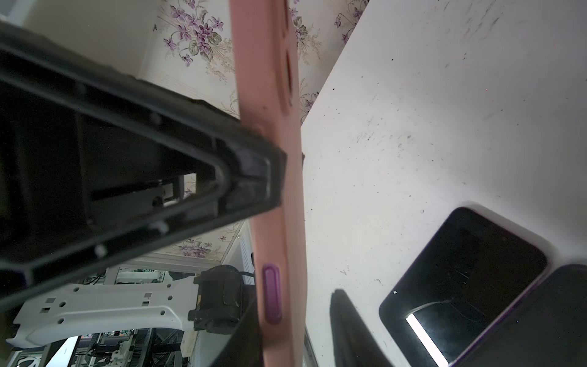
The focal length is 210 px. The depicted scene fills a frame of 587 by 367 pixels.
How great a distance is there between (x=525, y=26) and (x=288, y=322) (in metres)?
0.33

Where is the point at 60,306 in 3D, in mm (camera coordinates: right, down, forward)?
(-306, 151, 265)

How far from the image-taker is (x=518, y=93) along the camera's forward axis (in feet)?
0.65

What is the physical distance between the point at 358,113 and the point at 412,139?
128mm

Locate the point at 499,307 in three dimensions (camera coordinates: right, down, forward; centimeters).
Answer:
(16.0, 9.4, 16.3)

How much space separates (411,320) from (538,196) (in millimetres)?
151

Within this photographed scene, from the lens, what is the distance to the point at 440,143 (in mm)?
243

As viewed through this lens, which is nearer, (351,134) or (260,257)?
(260,257)

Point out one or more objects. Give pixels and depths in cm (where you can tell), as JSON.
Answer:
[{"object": "phone case", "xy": [293, 220]}, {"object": "purple-edged phone", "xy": [463, 279], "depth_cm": 18.4}, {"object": "purple button", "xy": [272, 292], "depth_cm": 6.8}]

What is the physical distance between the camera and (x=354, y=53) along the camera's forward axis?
1.437ft

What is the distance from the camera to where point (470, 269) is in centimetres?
18.3

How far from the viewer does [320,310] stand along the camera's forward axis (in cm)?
31.5

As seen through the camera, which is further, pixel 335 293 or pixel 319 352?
pixel 319 352

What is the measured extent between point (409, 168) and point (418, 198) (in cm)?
4.0

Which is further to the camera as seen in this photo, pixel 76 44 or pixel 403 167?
pixel 76 44

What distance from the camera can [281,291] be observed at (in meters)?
0.07

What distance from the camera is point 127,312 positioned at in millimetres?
282

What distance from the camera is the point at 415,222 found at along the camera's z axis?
0.788 feet
